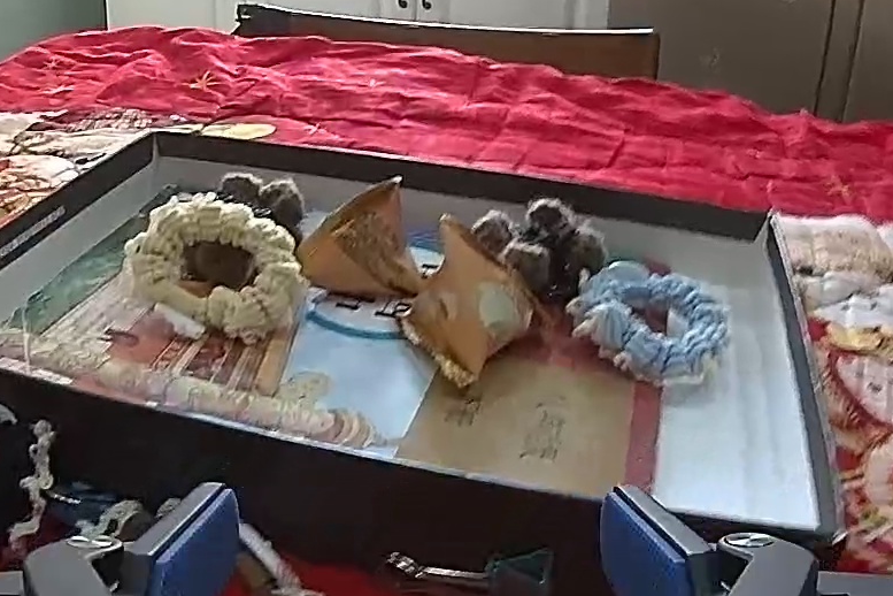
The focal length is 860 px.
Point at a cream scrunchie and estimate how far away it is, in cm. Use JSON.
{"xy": [252, 311], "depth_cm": 32.3}
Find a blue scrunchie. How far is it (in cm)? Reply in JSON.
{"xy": [654, 358], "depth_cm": 30.9}
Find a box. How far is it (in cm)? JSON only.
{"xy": [347, 478], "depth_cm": 22.2}
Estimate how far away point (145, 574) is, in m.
0.093
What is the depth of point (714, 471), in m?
0.267
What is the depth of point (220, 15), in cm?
206.1
